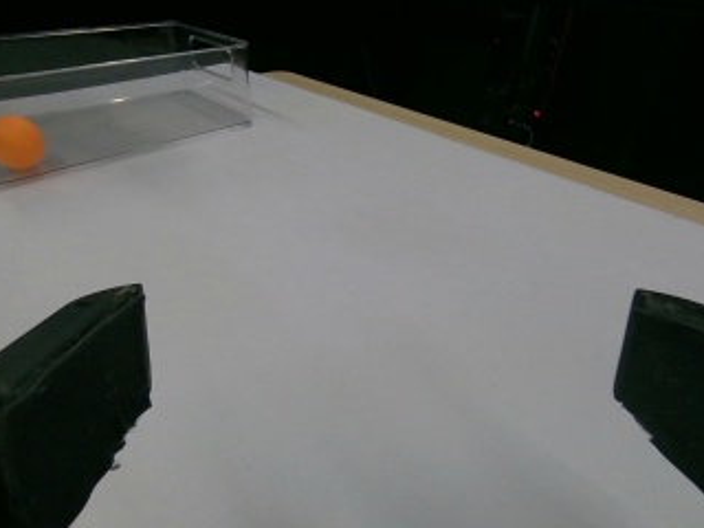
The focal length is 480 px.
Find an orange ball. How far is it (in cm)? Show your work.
Position in the image: (12, 137)
Edge pixels: (14, 115), (14, 168)
Span in the image = 168 − 115 = 53 px
Real span ≈ 4.0 cm
Distance from the camera = focal length × real span / span in the image = 480 × 4.0 / 53 = 36.2 cm
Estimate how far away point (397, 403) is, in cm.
20.9
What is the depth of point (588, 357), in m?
0.235
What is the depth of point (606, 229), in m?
0.341
